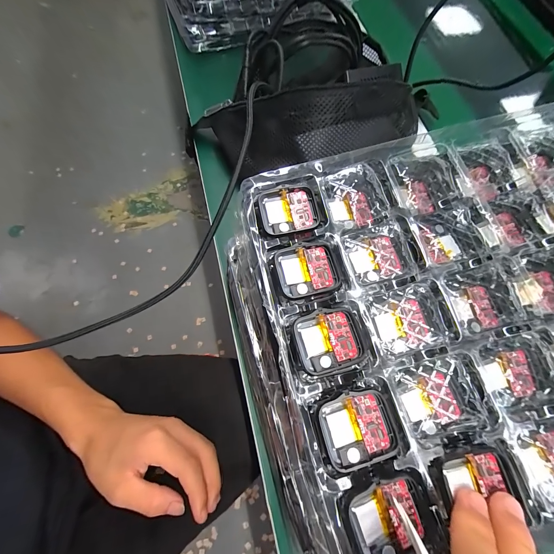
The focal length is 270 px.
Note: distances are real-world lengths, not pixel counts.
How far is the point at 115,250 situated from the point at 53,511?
0.95 m

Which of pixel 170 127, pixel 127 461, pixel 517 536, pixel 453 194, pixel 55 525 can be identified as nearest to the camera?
pixel 517 536

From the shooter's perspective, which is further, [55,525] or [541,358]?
[55,525]

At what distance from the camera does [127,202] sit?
3.697 feet

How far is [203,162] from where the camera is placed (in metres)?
0.39

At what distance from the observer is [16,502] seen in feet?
0.87

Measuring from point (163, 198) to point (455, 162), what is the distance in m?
1.17

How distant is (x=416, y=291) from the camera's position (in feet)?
0.61

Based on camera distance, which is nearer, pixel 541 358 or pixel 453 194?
pixel 541 358

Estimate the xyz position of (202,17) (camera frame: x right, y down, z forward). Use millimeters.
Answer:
(-111, -384, 393)

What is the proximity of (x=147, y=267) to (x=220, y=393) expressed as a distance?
33.26 inches

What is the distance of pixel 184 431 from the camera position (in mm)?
265

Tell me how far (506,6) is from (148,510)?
1118 millimetres

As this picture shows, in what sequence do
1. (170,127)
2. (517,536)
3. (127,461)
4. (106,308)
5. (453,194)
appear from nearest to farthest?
(517,536) < (453,194) < (127,461) < (106,308) < (170,127)

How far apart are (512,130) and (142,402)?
47.2 cm

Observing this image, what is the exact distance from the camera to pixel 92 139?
1.47 metres

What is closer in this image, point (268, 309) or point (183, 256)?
point (268, 309)

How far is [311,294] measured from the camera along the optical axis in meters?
0.18

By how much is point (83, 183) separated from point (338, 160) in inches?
57.01

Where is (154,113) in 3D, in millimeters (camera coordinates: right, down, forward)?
(-587, -785, 1278)

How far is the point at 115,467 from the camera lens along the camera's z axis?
24.2cm

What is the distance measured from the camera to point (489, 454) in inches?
6.10

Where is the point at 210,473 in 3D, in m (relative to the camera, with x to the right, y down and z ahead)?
(-0.063, 0.186, 0.251)
